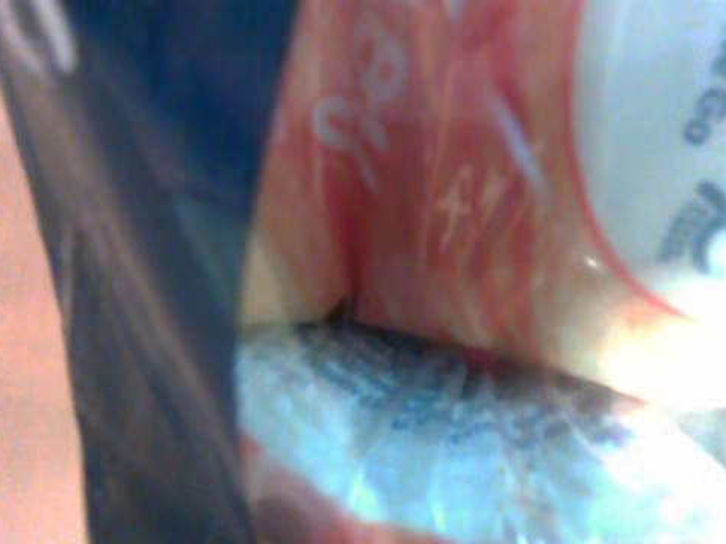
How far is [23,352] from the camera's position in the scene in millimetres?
451

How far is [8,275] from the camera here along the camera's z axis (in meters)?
0.47

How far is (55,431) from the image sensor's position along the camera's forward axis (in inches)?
17.00

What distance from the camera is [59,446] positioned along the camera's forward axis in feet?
1.40

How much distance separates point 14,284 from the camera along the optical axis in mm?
470

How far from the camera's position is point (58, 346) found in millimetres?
454

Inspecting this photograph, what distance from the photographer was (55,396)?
44.0 cm
